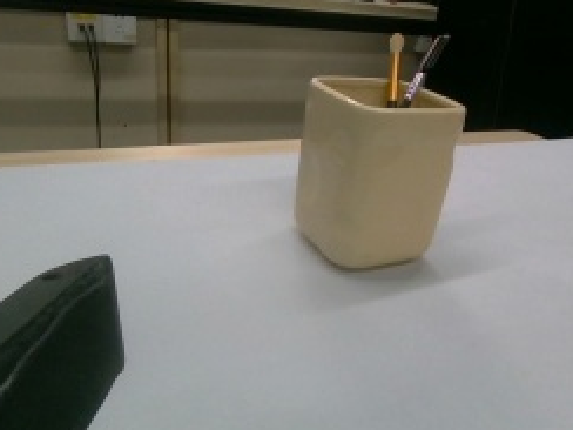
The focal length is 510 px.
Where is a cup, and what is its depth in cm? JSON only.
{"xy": [376, 158], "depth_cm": 29.3}
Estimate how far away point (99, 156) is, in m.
0.518
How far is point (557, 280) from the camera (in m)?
0.361
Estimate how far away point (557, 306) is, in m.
0.330
